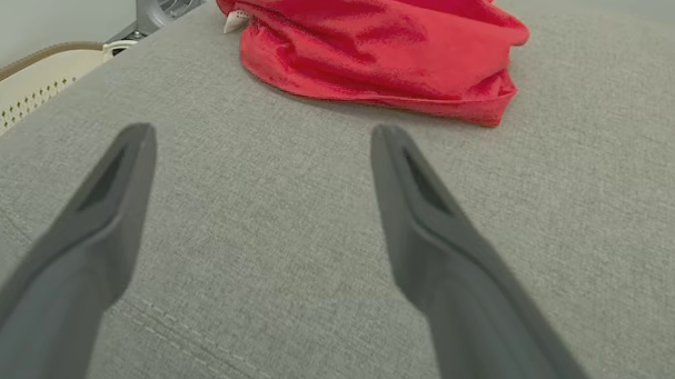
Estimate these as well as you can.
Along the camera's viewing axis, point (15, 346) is 6 cm out.
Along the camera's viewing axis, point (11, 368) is 6 cm out.
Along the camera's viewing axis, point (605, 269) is 25 cm out.
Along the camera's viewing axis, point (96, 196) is 9 cm out.
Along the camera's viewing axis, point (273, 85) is 31 cm out.
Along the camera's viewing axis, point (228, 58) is 33 cm out.
